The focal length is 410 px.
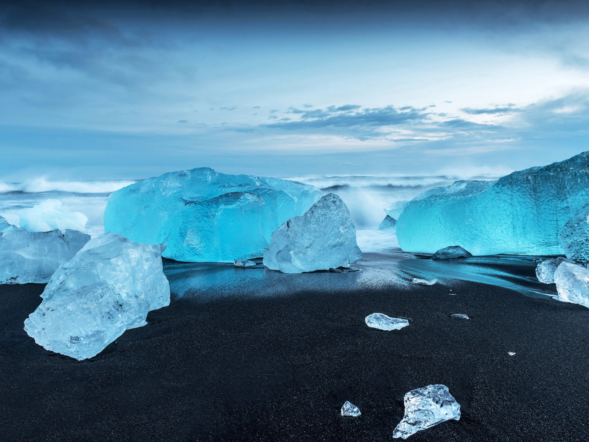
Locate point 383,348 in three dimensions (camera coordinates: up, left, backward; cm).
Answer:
(-59, -41, -191)

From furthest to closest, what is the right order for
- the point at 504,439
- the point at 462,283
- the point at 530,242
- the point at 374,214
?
the point at 374,214 > the point at 530,242 > the point at 462,283 > the point at 504,439

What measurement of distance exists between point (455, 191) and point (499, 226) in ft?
2.46

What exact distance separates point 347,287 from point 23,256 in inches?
103

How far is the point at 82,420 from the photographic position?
144cm

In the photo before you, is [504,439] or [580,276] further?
[580,276]

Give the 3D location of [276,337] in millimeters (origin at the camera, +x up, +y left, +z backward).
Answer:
(-586, 92, -2081)

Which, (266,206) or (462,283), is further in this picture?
(266,206)

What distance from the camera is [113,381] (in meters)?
1.69

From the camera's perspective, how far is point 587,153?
4.25 meters

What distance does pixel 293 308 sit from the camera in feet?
8.39

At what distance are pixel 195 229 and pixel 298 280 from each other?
5.15 ft

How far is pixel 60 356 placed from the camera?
6.35 feet

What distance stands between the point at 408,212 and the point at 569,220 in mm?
1684

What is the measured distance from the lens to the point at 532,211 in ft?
14.4

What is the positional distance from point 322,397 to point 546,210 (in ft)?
12.6

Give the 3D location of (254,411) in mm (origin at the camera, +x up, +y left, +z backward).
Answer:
(-665, 141, -1451)

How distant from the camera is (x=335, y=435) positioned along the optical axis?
4.31 ft

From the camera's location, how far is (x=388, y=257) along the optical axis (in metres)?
4.53

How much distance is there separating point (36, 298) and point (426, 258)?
3.58m

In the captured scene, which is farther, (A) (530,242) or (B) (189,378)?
(A) (530,242)

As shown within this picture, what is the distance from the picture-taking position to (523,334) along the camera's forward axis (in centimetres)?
207

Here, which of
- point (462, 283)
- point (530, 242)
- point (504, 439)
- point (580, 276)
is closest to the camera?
point (504, 439)
